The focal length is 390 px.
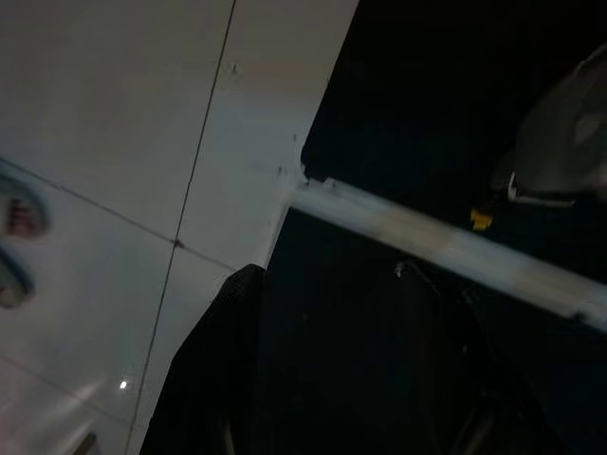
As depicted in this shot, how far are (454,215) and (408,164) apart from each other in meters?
0.109

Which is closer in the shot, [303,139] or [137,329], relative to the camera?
[303,139]

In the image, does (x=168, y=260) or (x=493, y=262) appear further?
(x=168, y=260)

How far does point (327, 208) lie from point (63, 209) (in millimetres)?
604

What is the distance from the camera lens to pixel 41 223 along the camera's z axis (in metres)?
0.879

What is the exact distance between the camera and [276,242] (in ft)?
2.362

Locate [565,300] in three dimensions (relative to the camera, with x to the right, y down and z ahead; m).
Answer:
(0.414, 0.119, 0.609)

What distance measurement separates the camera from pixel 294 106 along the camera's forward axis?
632 millimetres

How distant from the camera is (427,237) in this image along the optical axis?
633 mm

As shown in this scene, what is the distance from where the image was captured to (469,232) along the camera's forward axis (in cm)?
61.1

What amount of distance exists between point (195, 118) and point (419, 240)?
44.6 cm

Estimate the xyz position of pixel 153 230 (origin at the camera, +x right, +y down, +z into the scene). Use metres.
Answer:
(-0.316, 0.009, 0.799)

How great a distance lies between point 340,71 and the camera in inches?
23.44

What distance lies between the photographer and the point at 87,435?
1.058 meters

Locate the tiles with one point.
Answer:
[142,142]

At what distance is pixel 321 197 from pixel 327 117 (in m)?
0.135

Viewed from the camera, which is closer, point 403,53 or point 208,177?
point 403,53

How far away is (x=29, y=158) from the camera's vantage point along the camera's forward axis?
835 mm
